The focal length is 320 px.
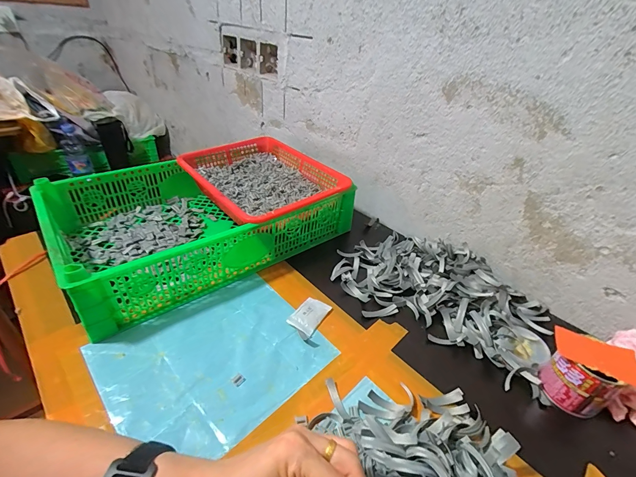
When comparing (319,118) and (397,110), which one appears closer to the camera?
(397,110)

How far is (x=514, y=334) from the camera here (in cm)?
45.0

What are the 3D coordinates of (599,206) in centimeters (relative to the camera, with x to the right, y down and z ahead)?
(37.4, -4.2, 42.8)

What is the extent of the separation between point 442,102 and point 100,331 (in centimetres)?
59.7

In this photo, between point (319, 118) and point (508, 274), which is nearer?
point (508, 274)

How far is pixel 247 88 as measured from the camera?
0.88 m

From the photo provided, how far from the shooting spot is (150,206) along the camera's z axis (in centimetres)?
63.7

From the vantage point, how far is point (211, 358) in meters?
0.40

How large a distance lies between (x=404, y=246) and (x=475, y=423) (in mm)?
326

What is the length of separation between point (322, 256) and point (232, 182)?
25.7cm

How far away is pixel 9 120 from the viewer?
966 millimetres

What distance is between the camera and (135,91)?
1466mm

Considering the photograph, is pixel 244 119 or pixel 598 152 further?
pixel 244 119

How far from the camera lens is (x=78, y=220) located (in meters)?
0.57

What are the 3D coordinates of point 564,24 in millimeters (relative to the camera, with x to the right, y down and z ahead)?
(299, -260, 391)

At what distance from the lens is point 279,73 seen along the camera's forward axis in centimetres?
78.6

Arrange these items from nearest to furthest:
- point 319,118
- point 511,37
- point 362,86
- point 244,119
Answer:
point 511,37
point 362,86
point 319,118
point 244,119

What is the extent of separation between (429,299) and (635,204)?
0.916 feet

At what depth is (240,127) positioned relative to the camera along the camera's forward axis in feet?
3.31

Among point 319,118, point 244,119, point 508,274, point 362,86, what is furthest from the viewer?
point 244,119

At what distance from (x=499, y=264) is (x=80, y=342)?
63.2 cm

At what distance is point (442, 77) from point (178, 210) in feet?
1.75

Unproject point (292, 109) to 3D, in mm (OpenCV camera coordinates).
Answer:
(-62, -314, 786)
